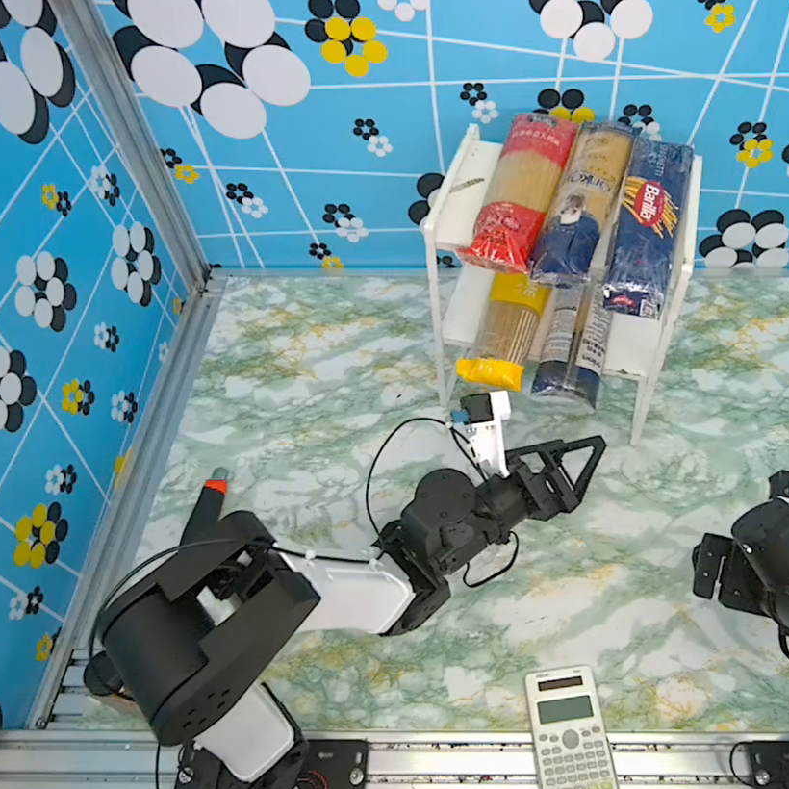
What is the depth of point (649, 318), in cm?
71.4
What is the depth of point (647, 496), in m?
0.96
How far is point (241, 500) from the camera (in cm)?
95.9
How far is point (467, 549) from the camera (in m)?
0.70
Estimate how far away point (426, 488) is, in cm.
65.7
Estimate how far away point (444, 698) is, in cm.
80.8
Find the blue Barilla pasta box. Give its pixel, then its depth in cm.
(656, 195), 78.4 cm
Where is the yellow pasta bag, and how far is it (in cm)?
(519, 300), 93.0 cm
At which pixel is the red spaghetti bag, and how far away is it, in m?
(506, 233), 0.742 m
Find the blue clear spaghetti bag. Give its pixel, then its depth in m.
(572, 245), 0.738 m
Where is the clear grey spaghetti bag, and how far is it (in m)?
(574, 344), 0.881 m
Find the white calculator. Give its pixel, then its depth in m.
(573, 761), 0.749 m
